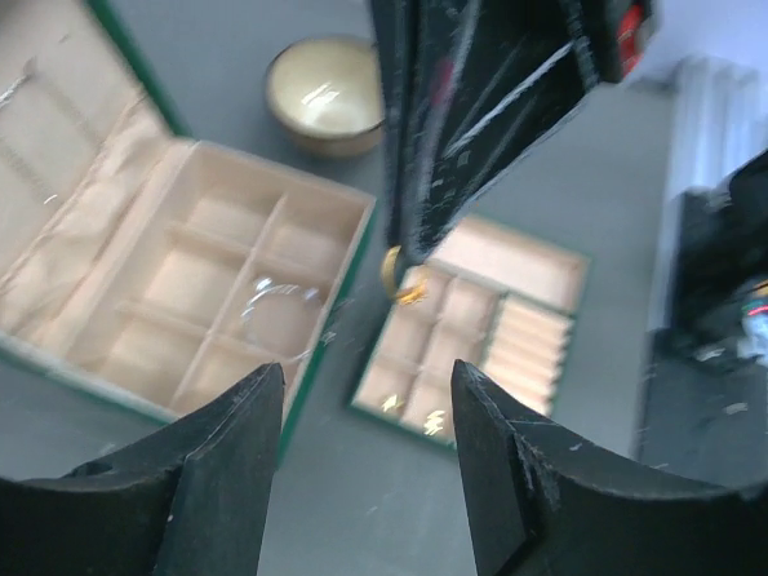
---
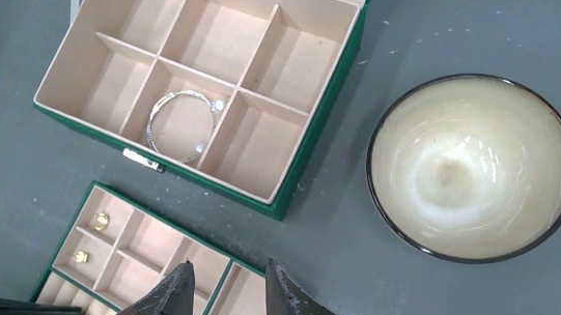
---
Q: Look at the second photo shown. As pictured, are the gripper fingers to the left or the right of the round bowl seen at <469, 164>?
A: left
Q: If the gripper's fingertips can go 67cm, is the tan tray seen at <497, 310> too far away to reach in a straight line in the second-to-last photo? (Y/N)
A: N
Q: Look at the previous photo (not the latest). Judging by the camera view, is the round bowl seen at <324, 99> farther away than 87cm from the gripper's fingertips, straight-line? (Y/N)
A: N
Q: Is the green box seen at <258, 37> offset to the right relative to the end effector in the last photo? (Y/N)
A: Y
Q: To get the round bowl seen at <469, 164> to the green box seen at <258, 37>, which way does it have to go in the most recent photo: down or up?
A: up
